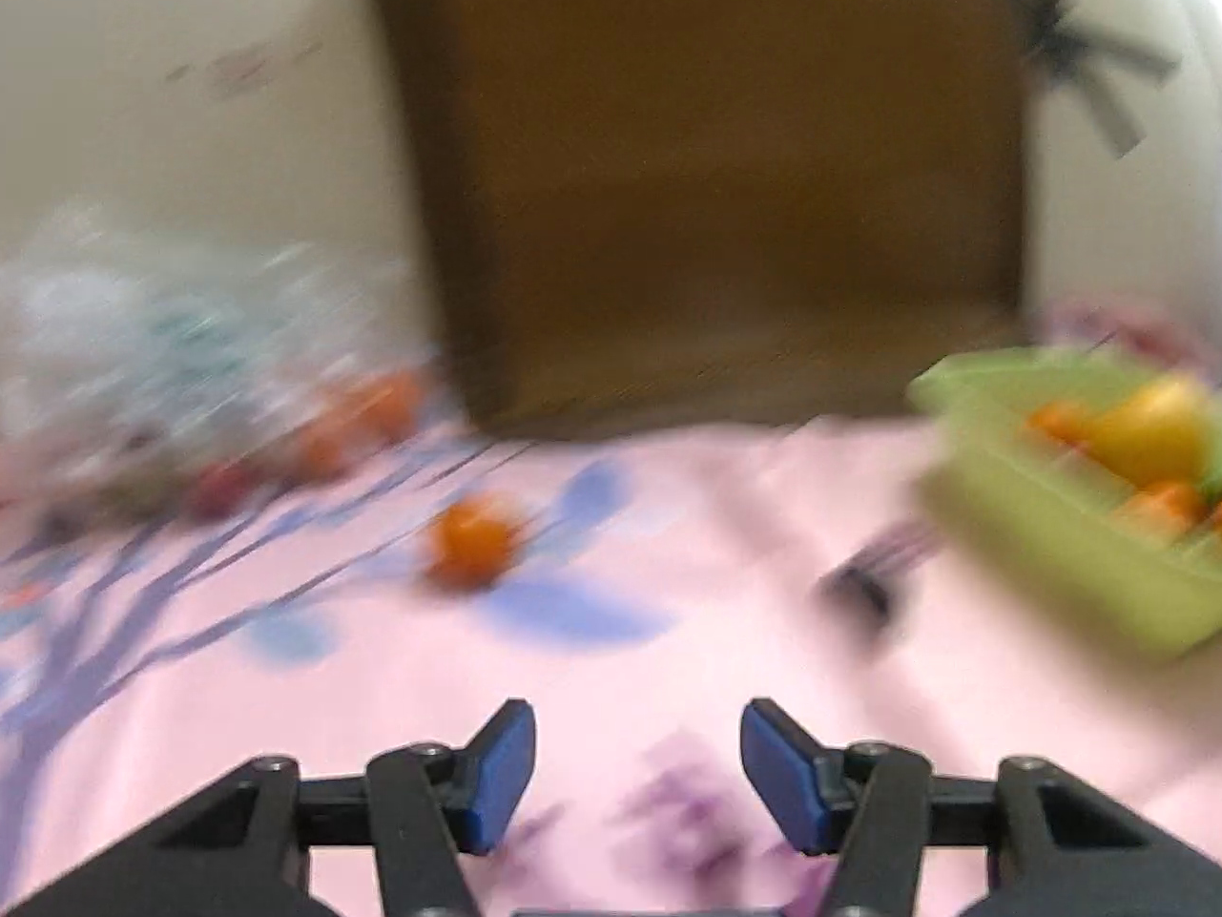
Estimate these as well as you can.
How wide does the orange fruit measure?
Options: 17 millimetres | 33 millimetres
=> 33 millimetres
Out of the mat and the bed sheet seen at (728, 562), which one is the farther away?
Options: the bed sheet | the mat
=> the mat
